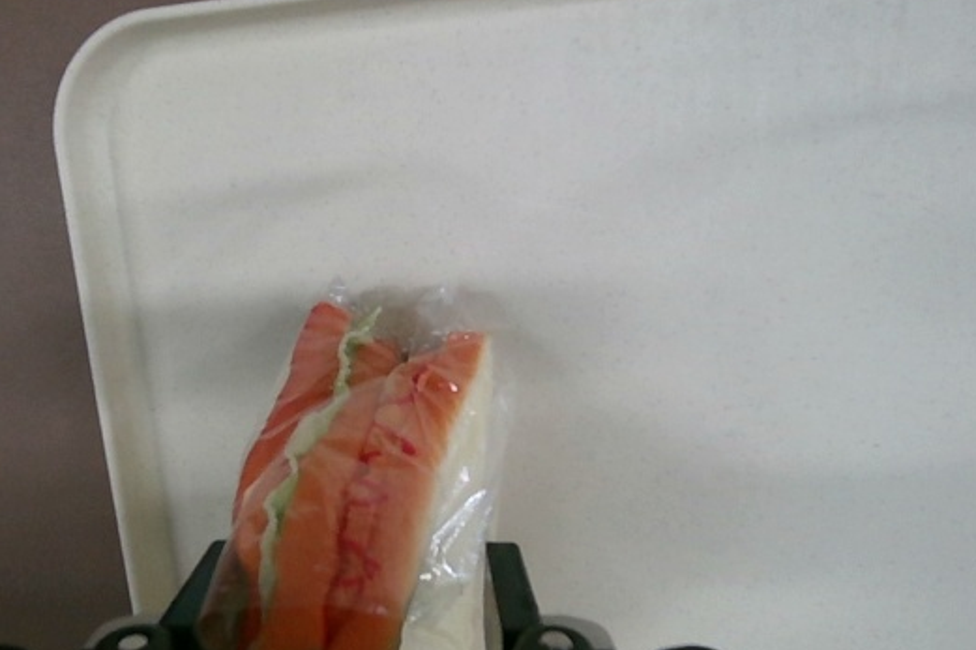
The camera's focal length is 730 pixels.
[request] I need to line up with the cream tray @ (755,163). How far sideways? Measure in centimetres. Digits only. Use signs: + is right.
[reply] +10.4
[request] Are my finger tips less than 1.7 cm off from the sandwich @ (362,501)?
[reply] no
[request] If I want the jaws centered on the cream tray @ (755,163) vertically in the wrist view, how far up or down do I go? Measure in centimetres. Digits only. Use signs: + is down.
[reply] -9.4
